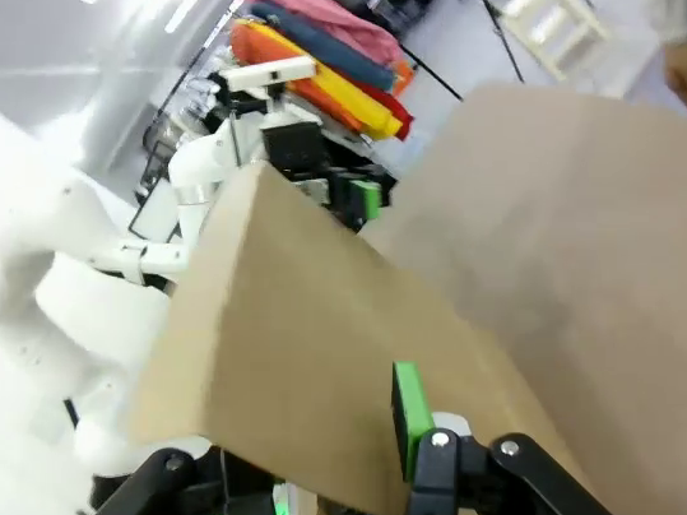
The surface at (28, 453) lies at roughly 1.92 meters from the camera.
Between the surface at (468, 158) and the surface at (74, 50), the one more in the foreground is the surface at (468, 158).
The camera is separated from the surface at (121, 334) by 1.74 meters.
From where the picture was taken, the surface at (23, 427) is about 1.89 meters away.
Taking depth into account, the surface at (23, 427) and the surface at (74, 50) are 2.58 meters apart.
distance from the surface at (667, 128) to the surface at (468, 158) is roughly 0.33 meters
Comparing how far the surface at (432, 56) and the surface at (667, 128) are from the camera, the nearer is the surface at (667, 128).
